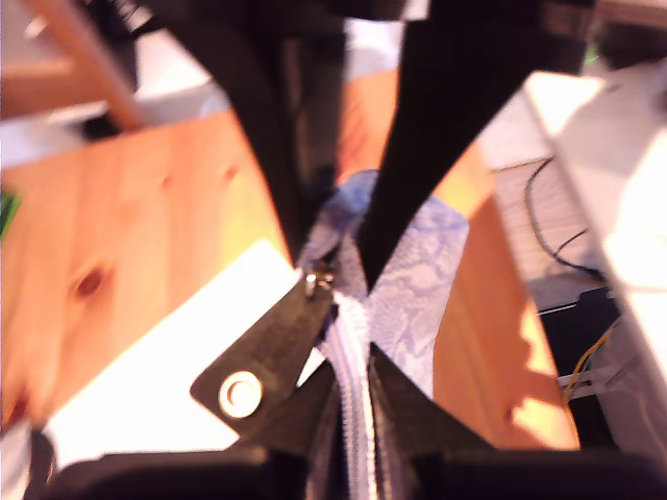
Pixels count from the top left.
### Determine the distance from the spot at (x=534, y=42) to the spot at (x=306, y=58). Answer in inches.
2.0 inches

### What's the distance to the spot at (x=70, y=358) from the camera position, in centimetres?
38.2 centimetres

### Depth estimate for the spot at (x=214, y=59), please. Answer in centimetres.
9.5 centimetres

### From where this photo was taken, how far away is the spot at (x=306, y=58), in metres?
0.108 metres

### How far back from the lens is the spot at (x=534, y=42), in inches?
3.0 inches

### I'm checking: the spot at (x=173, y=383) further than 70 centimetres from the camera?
no

